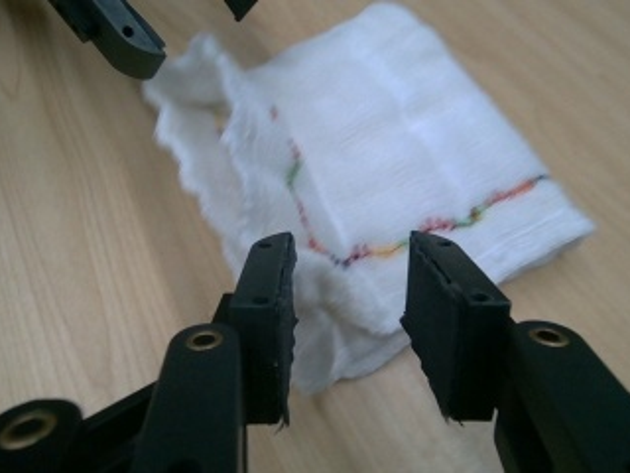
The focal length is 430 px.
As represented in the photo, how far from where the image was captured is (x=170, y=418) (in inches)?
2.06

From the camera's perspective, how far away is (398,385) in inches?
5.70

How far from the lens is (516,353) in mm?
66

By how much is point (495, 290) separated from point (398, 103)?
0.12m

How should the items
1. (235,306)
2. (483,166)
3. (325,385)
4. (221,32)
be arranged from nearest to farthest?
1. (235,306)
2. (325,385)
3. (483,166)
4. (221,32)

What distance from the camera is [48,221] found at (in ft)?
0.53

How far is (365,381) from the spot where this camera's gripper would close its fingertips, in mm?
53

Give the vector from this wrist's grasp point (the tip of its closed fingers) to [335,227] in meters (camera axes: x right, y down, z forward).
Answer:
(-0.002, -0.010, 0.045)

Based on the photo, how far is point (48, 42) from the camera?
21.0 cm

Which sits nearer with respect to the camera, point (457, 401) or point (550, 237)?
point (457, 401)

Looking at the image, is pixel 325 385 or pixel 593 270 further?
pixel 593 270

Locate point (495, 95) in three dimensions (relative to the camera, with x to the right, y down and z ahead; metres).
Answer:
(0.097, -0.076, 0.229)

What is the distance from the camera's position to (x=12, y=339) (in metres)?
0.14

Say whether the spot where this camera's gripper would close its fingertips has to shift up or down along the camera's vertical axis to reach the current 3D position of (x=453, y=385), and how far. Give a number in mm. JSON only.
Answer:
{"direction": "down", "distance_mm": 20}

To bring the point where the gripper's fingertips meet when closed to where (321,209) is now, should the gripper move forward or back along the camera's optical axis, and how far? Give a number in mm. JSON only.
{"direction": "forward", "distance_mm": 47}

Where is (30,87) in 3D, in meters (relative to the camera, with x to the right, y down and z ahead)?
(-0.129, -0.067, 0.193)

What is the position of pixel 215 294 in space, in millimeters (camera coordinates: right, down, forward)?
(-36, 21, 154)

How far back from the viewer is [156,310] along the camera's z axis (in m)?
0.15

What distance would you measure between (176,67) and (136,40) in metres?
0.03

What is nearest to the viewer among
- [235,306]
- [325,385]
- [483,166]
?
[235,306]

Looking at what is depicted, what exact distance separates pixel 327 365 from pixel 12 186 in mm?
140

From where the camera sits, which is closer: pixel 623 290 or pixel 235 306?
pixel 235 306

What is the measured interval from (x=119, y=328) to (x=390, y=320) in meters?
0.09

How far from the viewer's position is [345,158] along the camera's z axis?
0.549ft

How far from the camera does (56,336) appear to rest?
0.14 metres

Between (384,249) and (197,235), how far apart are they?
71mm

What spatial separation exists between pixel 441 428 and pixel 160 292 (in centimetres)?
10.6
